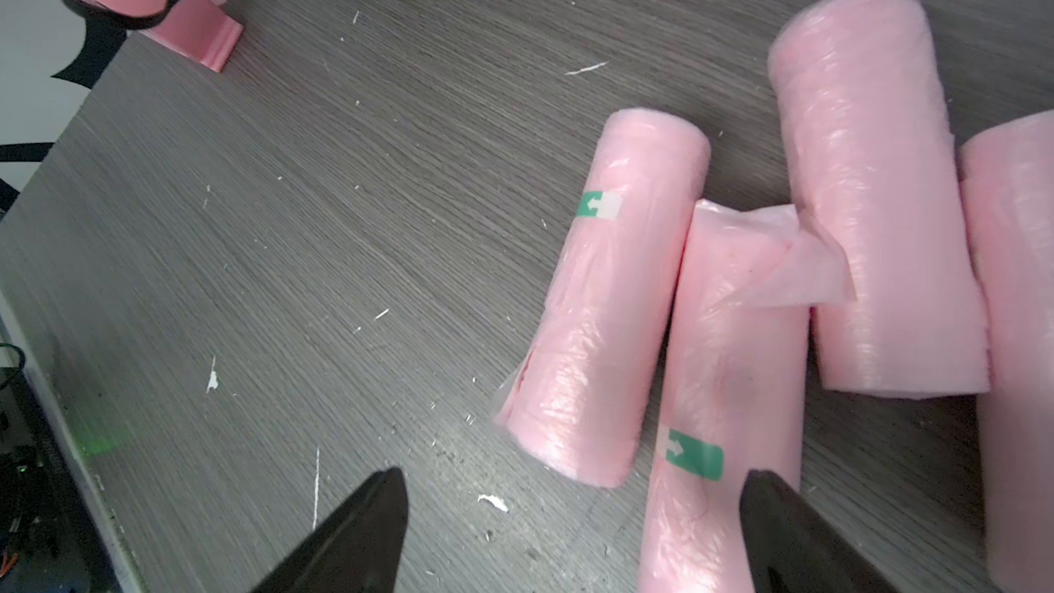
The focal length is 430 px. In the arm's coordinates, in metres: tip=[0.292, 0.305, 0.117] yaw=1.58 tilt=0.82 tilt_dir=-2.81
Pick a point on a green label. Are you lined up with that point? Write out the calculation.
Green label: pixel (700, 457)
Where the gripper would land if lowered straight down: (645, 450)
Gap right in the image: about 0.022 m
Gap up in the image: about 0.001 m
Image right, in the arm's axes = (cos(yaw), sin(yaw)) = (cos(1.58), sin(1.58)) = (-0.009, 1.000)
Image up, in the arm's axes = (-sin(yaw), cos(yaw)) = (-1.000, -0.009)
Move = gap right * image right + gap up * image up = 0.022 * (-0.009, 1.000) + 0.001 * (-1.000, -0.009) = (-0.001, 0.022) m
Goal = tip + move = (0.292, 0.305) + (-0.001, 0.022) = (0.291, 0.327) m
Distance to move = sqrt((-0.001)^2 + 0.022^2) = 0.022 m
Lined up (within 0.02 m)? 0.022 >= 0.02, so no
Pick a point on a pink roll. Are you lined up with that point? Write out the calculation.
Pink roll: pixel (850, 62)
Where the gripper would land if lowered straight down: (645, 450)
Gap right in the image: about 0.083 m
Gap up in the image: about 0.126 m
Image right, in the arm's axes = (cos(yaw), sin(yaw)) = (cos(1.58), sin(1.58)) = (-0.009, 1.000)
Image up, in the arm's axes = (-sin(yaw), cos(yaw)) = (-1.000, -0.009)
Move = gap right * image right + gap up * image up = 0.083 * (-0.009, 1.000) + 0.126 * (-1.000, -0.009) = (-0.127, 0.082) m
Goal = tip + move = (0.292, 0.305) + (-0.127, 0.082) = (0.165, 0.387) m
Distance to move = sqrt((-0.127)^2 + 0.082^2) = 0.151 m
Lined up (within 0.02 m)? 0.151 >= 0.02, so no
